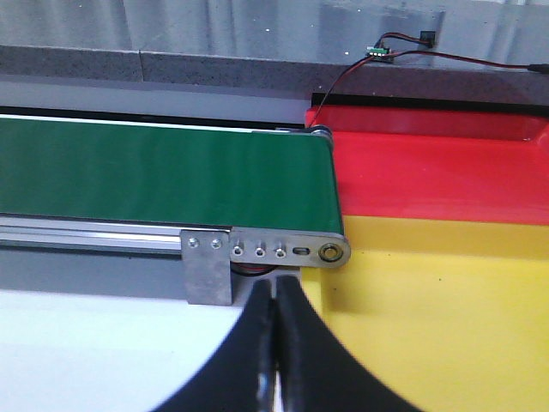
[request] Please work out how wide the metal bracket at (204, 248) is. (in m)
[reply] roughly 0.034 m
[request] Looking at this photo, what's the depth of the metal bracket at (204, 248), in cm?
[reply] I'd estimate 29.1 cm.
